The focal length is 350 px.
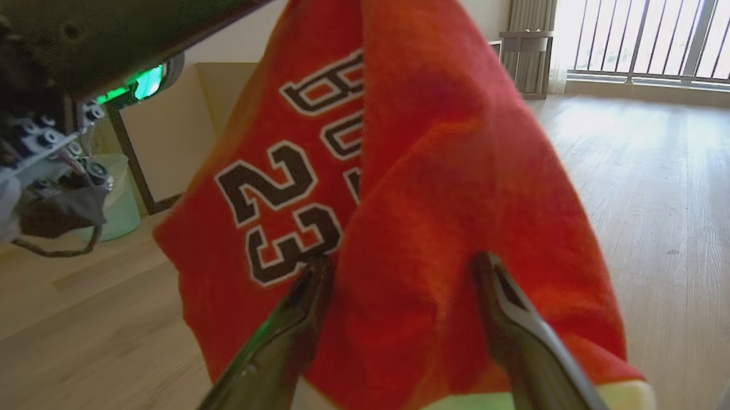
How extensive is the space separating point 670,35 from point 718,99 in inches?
25.44

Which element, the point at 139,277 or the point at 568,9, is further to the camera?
the point at 568,9

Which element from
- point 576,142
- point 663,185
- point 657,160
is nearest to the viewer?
point 663,185

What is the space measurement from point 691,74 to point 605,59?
0.664 meters

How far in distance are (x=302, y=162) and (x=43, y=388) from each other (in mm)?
947

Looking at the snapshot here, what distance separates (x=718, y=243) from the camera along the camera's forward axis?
919 mm

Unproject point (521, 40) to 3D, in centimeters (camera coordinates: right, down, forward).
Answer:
(128.0, -135.2, 276.2)

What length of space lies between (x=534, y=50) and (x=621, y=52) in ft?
2.672

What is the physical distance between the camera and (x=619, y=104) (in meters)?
2.539

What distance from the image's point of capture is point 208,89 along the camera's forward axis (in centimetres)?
142.5

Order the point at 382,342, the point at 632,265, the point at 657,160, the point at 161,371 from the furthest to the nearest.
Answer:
the point at 657,160, the point at 632,265, the point at 161,371, the point at 382,342

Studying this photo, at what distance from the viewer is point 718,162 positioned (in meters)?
1.433

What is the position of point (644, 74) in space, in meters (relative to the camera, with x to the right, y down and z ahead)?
(2.392, -1.127, 2.764)

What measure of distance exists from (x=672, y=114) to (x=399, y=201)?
304.9cm

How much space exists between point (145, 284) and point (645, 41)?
3.734m

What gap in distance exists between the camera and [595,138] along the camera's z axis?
6.149 feet

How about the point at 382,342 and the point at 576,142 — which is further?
the point at 576,142

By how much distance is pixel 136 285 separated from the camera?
3.331 feet

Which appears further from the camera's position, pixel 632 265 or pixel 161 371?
pixel 632 265

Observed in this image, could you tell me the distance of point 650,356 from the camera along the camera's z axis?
63.1cm

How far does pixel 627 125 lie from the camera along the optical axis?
2.063 metres

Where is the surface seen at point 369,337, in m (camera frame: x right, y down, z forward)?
(0.002, 0.037, 0.099)

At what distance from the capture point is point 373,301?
0.322 feet
